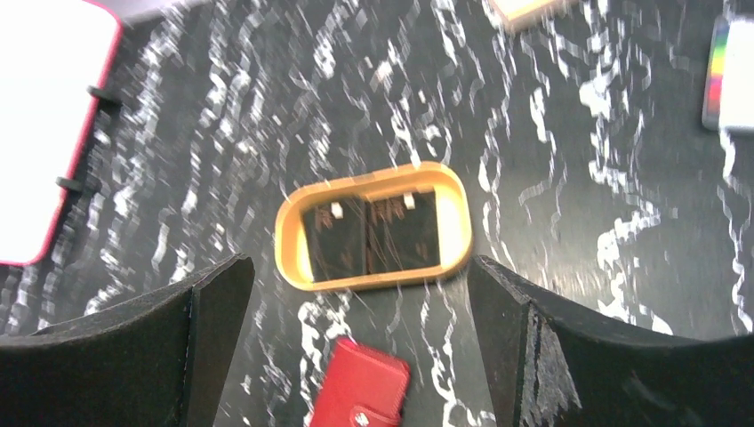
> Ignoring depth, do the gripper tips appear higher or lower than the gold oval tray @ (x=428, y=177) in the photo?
In the photo, the gripper tips appear lower than the gold oval tray @ (x=428, y=177).
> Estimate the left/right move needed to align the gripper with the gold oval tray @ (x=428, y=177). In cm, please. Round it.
Just about 6 cm right.
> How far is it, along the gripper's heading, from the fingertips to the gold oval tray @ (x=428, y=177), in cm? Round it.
Still 19 cm.
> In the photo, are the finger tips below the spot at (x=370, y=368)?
No.
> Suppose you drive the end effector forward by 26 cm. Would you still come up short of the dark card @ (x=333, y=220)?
no
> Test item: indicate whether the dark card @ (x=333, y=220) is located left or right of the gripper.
Left!
